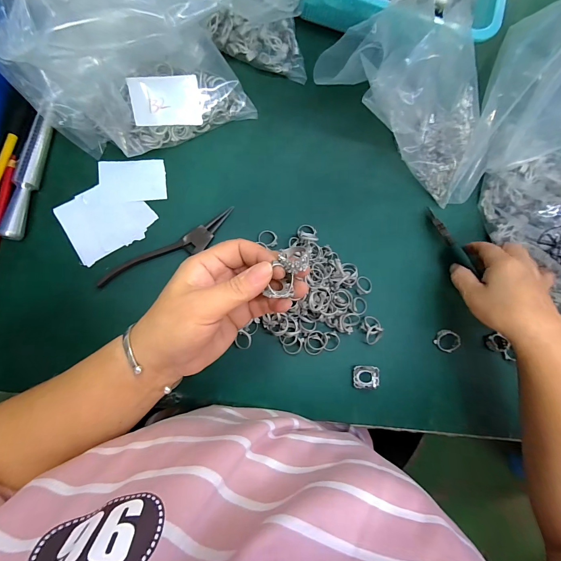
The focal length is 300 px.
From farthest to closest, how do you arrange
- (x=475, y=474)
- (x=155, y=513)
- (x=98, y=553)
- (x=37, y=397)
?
(x=475, y=474)
(x=37, y=397)
(x=155, y=513)
(x=98, y=553)

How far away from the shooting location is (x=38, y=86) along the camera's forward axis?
311mm

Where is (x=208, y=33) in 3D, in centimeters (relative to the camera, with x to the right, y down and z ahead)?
(-9.2, -31.2, 36.4)

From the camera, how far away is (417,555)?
0.186m

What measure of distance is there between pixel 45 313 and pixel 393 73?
45.6 centimetres

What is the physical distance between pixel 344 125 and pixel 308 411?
353 millimetres

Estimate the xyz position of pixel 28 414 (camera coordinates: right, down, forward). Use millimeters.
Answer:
(-172, 91, 195)

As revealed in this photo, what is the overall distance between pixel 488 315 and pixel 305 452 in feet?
0.763

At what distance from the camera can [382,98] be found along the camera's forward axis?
337 mm

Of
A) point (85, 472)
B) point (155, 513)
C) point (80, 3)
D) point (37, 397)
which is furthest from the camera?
point (80, 3)

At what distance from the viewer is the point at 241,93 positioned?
364mm

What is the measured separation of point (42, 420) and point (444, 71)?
0.494 metres

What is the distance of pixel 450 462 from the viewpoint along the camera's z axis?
0.923 metres

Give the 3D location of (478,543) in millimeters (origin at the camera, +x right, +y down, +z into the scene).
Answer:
(505, 676, 821)

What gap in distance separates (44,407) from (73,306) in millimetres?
149

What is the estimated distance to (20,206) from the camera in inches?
11.93

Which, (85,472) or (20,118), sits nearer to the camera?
(85,472)

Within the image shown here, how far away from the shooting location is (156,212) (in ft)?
1.123

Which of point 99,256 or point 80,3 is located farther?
point 99,256

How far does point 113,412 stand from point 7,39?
0.270 meters

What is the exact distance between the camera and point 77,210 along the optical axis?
0.323 meters

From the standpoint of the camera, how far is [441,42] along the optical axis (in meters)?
0.309
